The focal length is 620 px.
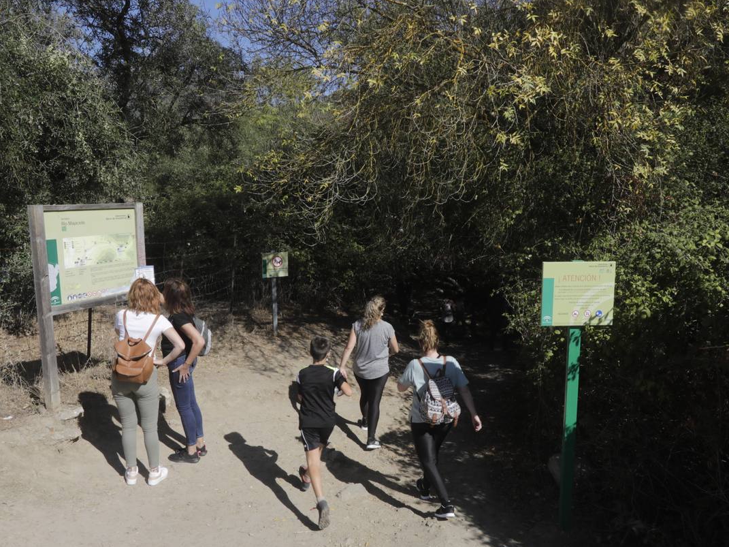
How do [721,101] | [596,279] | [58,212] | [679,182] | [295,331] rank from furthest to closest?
1. [295,331]
2. [721,101]
3. [679,182]
4. [58,212]
5. [596,279]

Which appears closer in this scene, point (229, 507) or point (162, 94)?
point (229, 507)

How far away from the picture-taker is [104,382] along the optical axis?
22.7 ft

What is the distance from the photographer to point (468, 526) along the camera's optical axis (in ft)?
15.4

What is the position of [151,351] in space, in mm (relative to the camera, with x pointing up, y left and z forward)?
(-604, 1639, 4850)

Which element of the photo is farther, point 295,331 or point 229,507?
point 295,331

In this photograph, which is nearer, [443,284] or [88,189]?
[88,189]

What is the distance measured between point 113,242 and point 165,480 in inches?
98.3

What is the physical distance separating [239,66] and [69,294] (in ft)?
28.0

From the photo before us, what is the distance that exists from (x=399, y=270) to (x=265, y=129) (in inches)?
153

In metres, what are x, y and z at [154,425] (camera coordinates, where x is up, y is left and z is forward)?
(-1.23, 1.70, 5.10)

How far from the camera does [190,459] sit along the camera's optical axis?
5625 millimetres

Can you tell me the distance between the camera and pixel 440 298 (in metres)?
13.1

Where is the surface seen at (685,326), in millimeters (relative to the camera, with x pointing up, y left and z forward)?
(-348, -2108, 4029)

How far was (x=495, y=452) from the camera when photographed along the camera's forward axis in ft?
20.4

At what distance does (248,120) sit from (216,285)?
3.22 meters

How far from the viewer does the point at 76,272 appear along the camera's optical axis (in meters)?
6.00

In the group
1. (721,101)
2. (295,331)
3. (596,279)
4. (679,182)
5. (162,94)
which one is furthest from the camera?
(162,94)

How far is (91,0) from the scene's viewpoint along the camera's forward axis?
12174 mm

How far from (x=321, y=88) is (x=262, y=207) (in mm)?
3643

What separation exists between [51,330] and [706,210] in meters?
6.11

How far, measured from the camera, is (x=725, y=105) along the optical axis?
27.9 feet

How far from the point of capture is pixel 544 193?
7.49m
